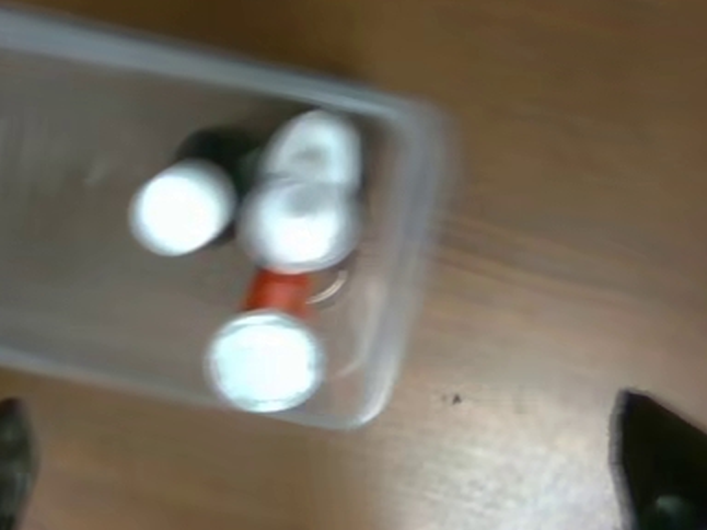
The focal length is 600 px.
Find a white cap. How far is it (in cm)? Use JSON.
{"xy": [185, 203], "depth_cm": 20.7}
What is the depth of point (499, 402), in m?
0.339
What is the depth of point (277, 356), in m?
0.192
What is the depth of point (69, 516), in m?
0.366
